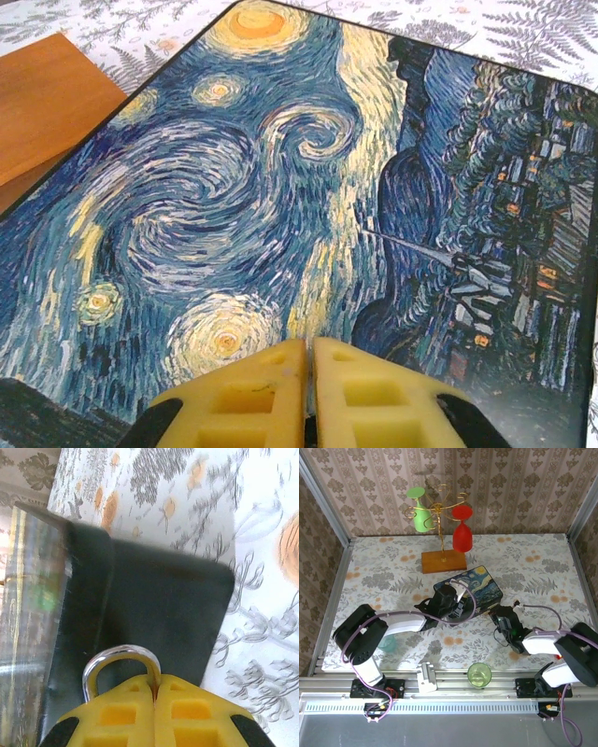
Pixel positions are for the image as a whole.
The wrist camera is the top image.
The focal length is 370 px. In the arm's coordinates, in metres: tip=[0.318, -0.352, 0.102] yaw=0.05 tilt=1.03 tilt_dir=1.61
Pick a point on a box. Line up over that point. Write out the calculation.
Box: pixel (52, 107)
Going straight down, the gripper lands at: (309, 358)
Offset right in the picture ≈ -0.168 m
Offset up in the picture ≈ 0.174 m
Picture right, in the arm's axes = (cos(yaw), sin(yaw)) = (cos(0.05), sin(0.05)) = (0.999, 0.050)
Picture up, in the arm's axes = (-sin(yaw), cos(yaw)) = (-0.050, 0.999)
Move = offset right · picture right + offset up · picture up = -0.168 · (0.999, 0.050) + 0.174 · (-0.050, 0.999) = (-0.177, 0.165) m
Target = tip + move = (0.318, -0.352) + (-0.177, 0.165) = (0.141, -0.187) m
Distance to move = √((-0.177)² + 0.165²) = 0.242 m
Lined up before the move (within 0.02 m)? 0.242 ≥ 0.02, so no
